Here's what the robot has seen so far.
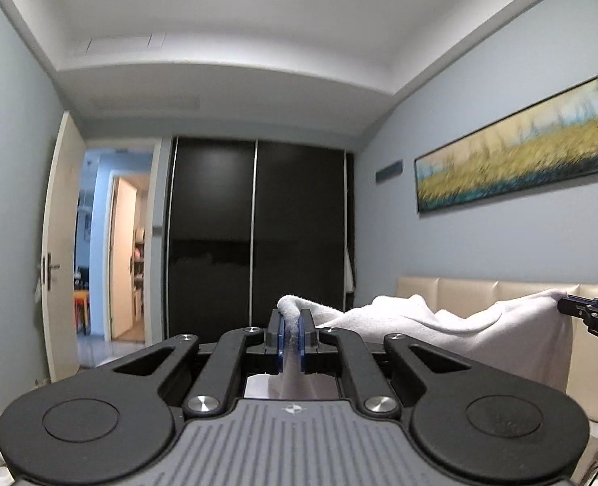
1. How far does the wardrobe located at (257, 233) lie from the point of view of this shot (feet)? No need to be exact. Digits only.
9
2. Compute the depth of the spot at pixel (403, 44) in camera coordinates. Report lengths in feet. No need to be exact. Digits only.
6
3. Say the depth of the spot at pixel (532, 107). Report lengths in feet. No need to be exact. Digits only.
3
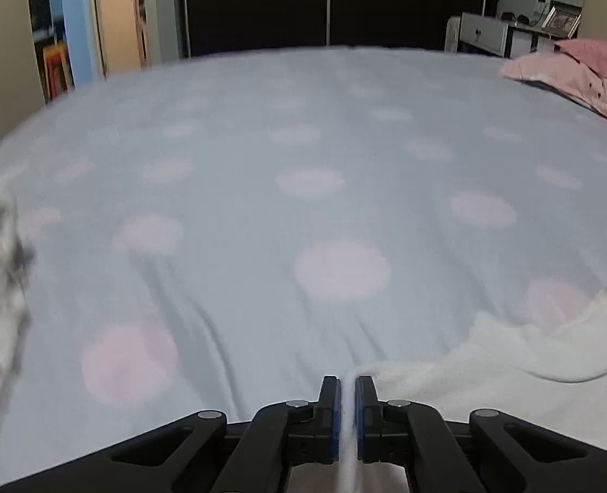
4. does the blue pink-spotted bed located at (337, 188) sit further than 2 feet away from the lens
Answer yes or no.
No
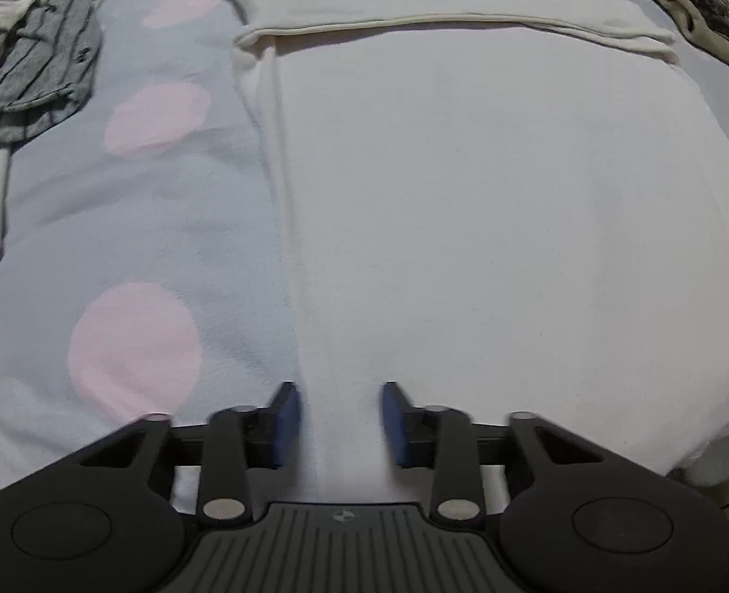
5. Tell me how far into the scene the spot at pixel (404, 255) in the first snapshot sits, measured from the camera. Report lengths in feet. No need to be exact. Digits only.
7
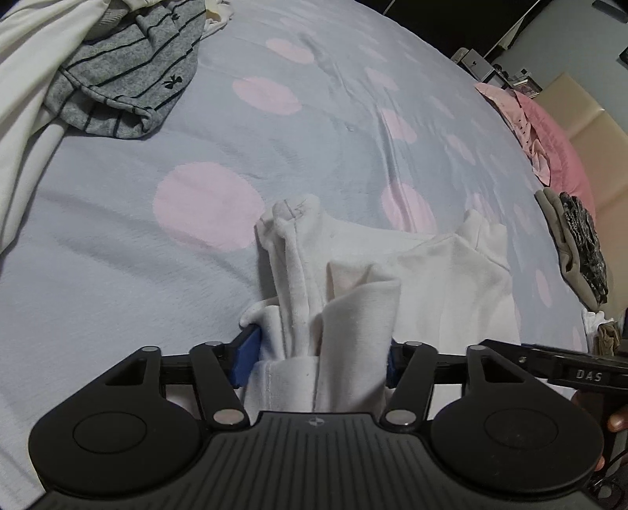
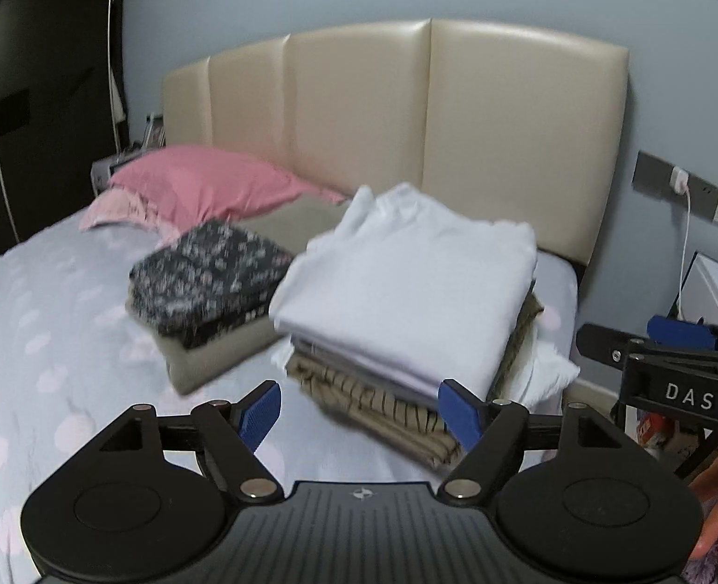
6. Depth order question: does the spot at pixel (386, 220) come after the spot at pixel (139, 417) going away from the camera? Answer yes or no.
Yes
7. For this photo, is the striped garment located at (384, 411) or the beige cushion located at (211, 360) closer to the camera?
striped garment
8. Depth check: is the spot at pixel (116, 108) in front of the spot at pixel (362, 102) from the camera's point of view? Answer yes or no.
No
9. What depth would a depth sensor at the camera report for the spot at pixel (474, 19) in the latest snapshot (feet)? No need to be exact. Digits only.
2
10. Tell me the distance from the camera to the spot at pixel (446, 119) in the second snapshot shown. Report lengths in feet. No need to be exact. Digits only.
2
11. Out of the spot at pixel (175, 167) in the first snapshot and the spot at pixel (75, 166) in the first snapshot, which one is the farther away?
spot at pixel (175, 167) in the first snapshot
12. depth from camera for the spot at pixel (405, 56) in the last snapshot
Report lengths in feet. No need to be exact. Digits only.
2
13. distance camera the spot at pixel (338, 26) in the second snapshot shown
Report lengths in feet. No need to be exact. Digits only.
6
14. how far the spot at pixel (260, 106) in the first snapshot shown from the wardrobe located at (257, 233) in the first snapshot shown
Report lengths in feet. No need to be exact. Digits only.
4
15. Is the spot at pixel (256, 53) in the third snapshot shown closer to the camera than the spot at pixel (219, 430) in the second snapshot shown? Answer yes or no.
No
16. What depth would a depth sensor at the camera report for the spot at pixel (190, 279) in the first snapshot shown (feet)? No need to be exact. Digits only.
8
